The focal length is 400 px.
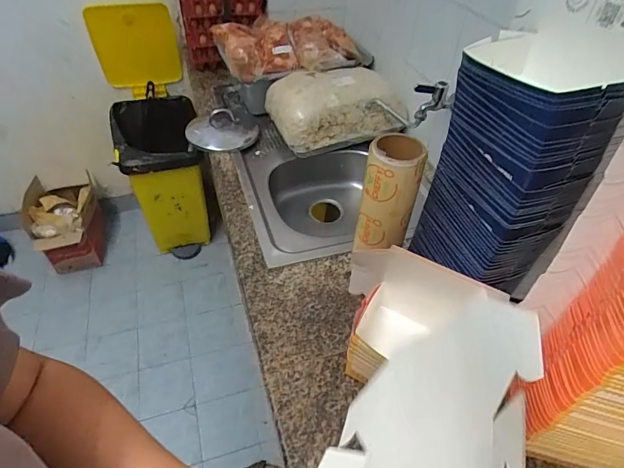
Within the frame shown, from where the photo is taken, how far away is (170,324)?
169.8cm

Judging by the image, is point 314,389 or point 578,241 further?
point 314,389

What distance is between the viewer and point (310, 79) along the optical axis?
1.14 meters

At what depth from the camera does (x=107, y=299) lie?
176.2 cm

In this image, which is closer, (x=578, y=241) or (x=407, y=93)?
(x=578, y=241)

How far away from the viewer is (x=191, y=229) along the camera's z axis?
6.002 feet

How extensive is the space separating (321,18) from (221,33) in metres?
0.33

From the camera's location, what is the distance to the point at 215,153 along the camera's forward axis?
1.14m

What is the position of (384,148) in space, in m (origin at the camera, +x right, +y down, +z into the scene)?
(0.120, -0.141, 0.658)

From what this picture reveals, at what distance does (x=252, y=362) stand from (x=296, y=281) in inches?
33.80

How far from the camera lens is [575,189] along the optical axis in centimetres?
52.0

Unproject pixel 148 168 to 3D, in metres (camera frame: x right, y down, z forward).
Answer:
(-0.631, -0.253, 1.539)

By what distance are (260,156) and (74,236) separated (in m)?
1.07

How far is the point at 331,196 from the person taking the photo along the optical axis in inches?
49.15

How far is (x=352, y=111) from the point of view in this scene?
43.31 inches

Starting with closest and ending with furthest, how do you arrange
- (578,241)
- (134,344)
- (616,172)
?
(616,172), (578,241), (134,344)

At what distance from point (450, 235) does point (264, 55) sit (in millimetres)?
840

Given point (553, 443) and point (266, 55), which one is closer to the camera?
point (553, 443)

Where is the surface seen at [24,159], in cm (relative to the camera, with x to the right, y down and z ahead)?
(-129.6, -33.8, 179.4)

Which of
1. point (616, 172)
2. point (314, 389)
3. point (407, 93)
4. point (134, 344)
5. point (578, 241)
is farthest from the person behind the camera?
point (134, 344)

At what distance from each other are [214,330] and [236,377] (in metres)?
0.23

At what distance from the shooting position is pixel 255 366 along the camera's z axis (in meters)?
1.54

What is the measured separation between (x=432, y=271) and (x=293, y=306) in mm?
316
